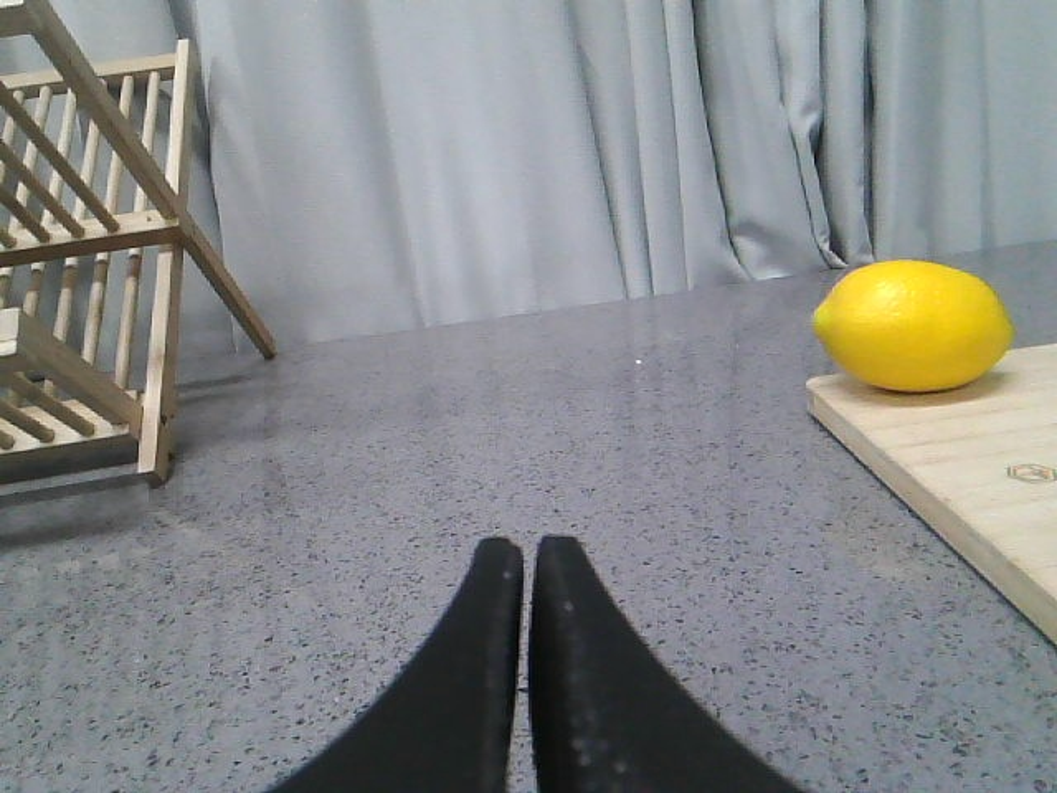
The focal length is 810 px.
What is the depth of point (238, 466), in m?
0.495
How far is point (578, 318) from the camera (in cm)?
72.8
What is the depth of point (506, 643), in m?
0.087
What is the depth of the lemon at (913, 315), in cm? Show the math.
Real span ~ 6.3 cm
Edge pixels: (913, 260), (913, 390)
Span in pixels = 390 - 260 = 130 px
Depth = focal length * real span / span in pixels = 810 * 6.3 / 130 = 39.3 cm
